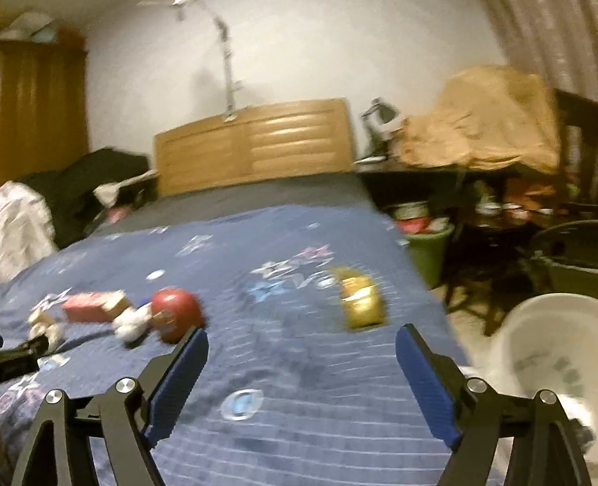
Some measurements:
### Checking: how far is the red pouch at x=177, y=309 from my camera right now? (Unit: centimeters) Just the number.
31.9

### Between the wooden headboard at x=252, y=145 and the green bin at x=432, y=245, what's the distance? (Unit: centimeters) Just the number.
137.6

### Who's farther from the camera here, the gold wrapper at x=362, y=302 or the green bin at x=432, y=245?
green bin

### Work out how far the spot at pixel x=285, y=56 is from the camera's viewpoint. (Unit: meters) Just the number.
1.711

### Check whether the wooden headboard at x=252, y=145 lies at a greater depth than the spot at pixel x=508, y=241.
Yep

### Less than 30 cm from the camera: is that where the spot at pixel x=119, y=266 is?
Nope

